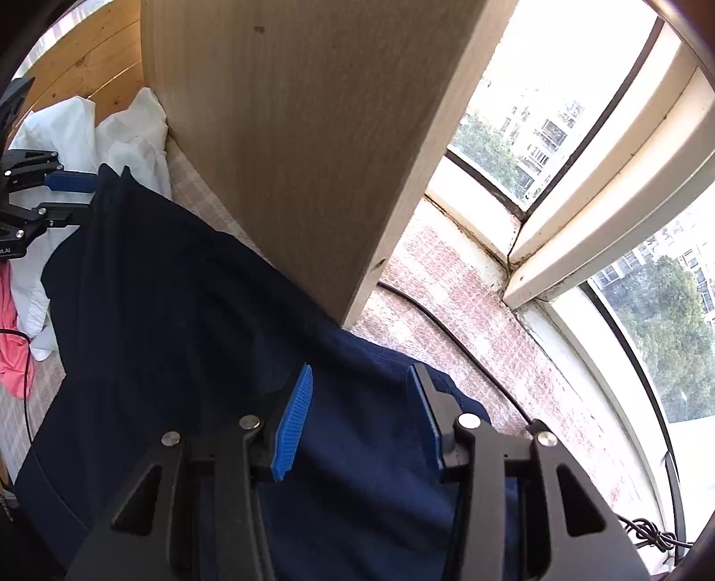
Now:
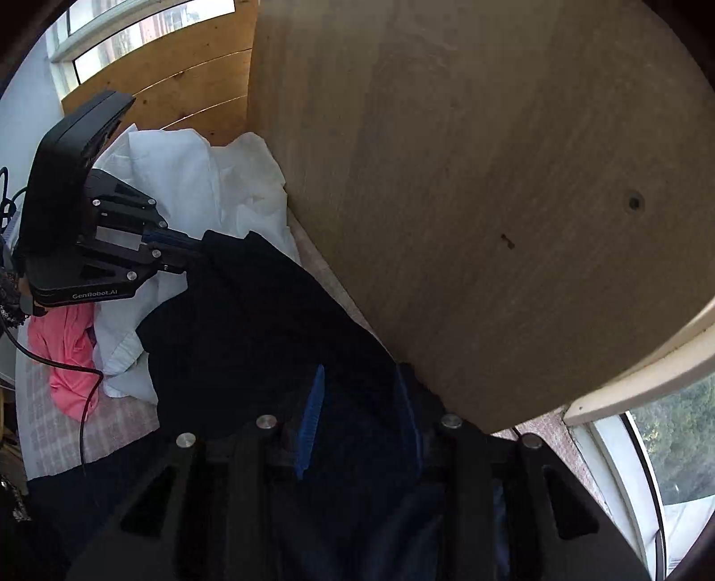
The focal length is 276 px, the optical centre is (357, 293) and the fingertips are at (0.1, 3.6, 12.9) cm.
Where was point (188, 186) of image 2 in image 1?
[69, 138]
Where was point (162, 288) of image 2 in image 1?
[55, 239]
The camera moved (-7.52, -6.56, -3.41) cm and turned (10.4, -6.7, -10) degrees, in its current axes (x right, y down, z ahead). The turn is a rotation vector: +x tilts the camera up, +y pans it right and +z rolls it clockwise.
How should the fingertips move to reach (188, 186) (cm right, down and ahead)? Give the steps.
Same point in image 1: (69, 138)
Lens distortion: too large to triangulate
Depth ≈ 21.1 cm
Right of the camera ≈ -16.0 cm
Down from the camera ≈ -10.2 cm
From the fingertips = (right, down, depth) - fingertips = (-16.0, -10.2, 21.1) - (0.1, 3.6, 12.9) = (-16.1, -13.8, 8.2) cm
Between the fingers? no
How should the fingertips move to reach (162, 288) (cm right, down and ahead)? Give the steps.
Same point in image 1: (55, 239)
Lens distortion: too large to triangulate
Depth ≈ 22.2 cm
Right of the camera ≈ -19.2 cm
Down from the camera ≈ -0.6 cm
From the fingertips = (right, down, depth) - fingertips = (-19.2, -0.6, 22.2) - (0.1, 3.6, 12.9) = (-19.3, -4.2, 9.3) cm
Between the fingers? no
